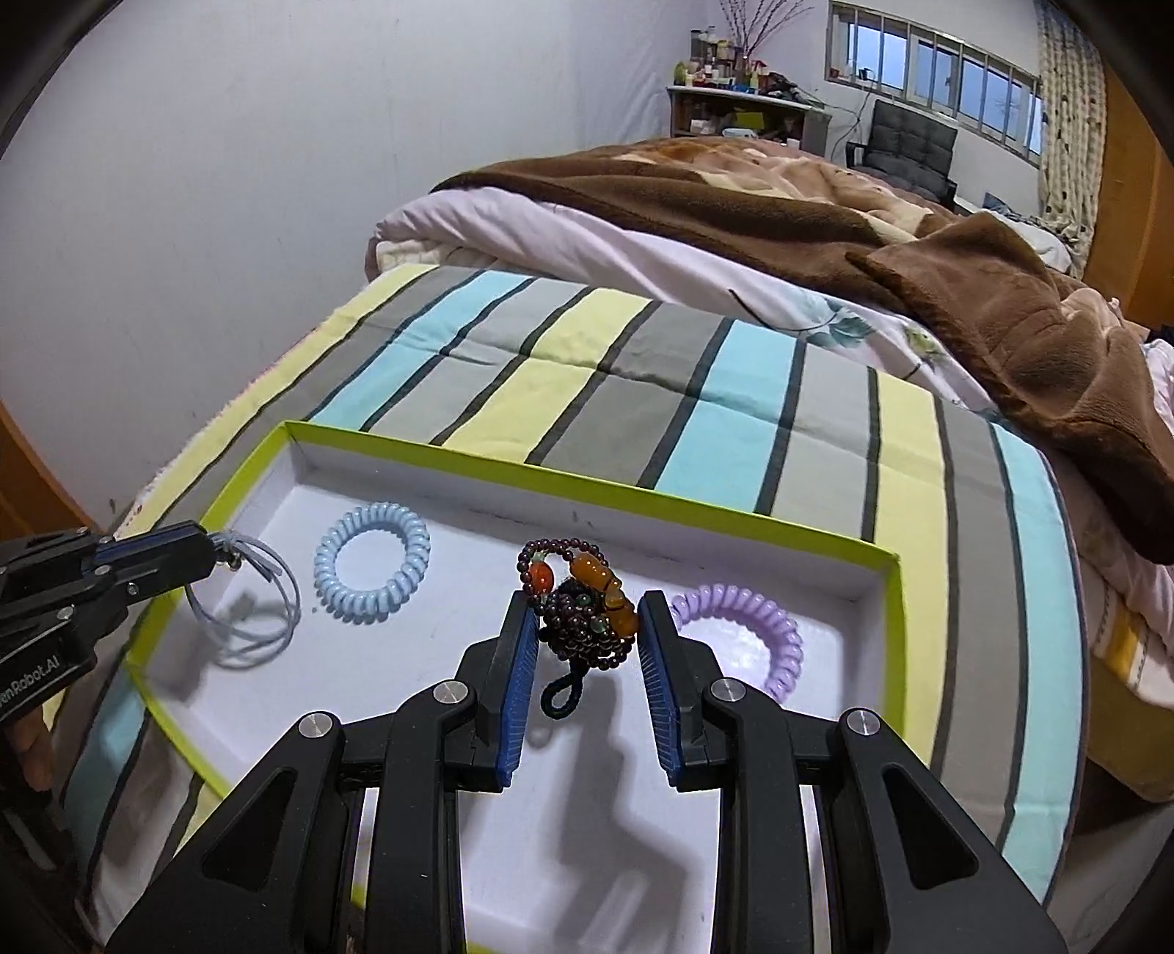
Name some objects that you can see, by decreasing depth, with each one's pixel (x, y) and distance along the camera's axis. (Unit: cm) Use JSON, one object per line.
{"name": "blue spiral hair tie", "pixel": [349, 605], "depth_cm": 15.5}
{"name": "purple spiral hair tie", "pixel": [770, 623], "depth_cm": 14.4}
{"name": "white green-rimmed box", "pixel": [590, 837], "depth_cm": 11.0}

